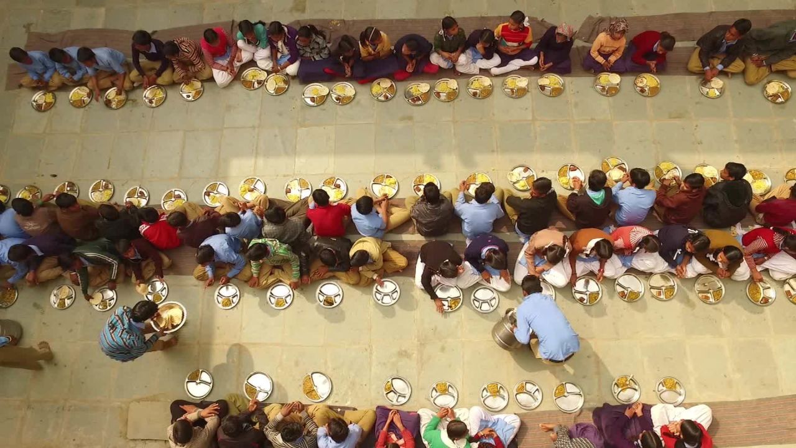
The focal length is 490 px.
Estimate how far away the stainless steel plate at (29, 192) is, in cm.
750.8
